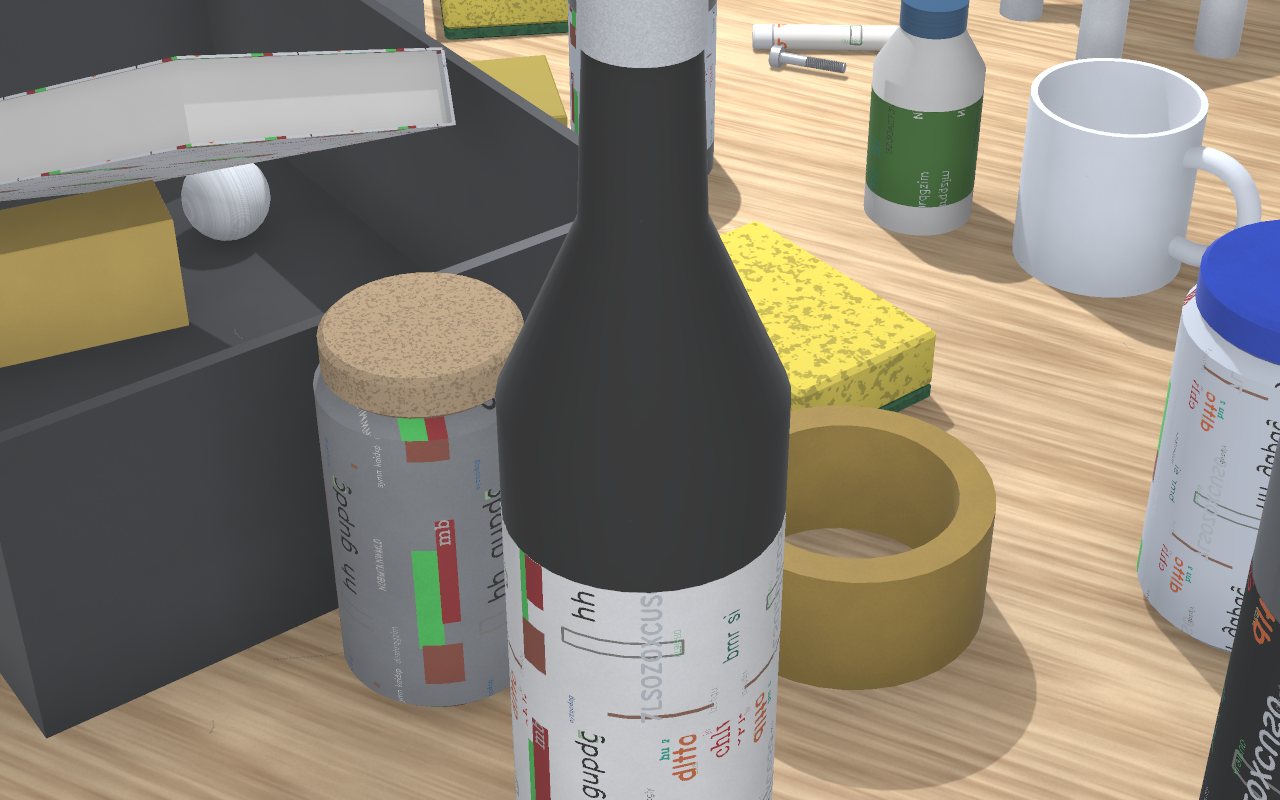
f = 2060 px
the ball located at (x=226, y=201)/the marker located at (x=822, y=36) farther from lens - The marker
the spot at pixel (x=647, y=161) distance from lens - 47 cm
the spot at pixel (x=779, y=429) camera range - 52 cm
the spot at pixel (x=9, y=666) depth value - 70 cm
